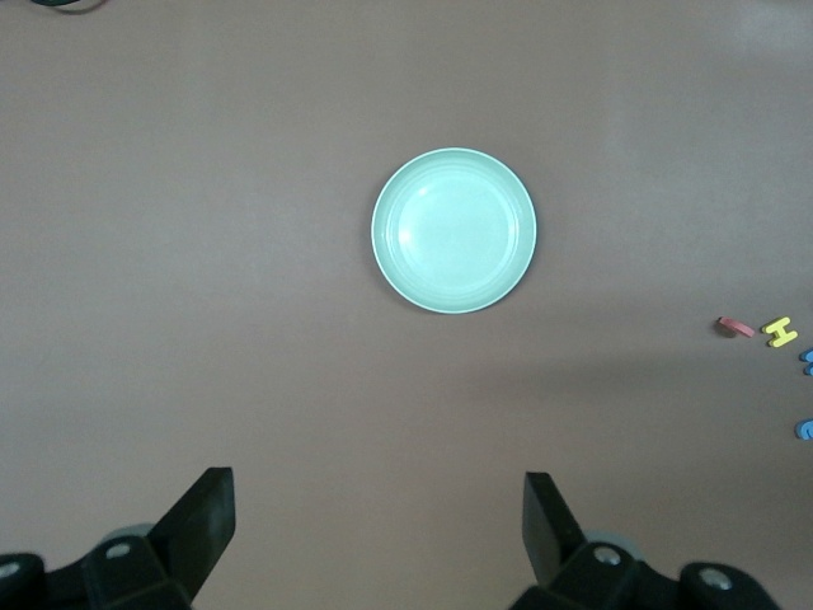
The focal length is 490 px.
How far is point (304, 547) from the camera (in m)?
0.663
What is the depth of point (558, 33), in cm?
60.2
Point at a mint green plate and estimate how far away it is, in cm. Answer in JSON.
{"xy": [452, 216], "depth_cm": 61.8}
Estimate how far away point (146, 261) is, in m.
0.637
